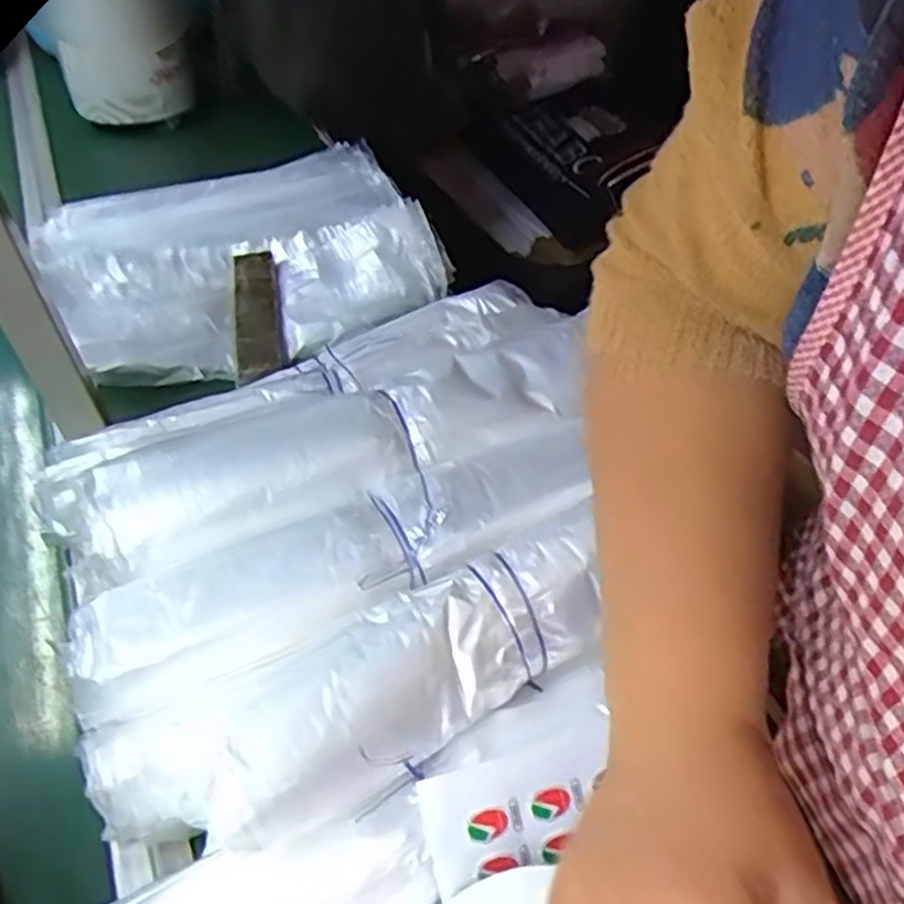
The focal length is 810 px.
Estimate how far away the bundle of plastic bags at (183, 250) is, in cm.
81.2
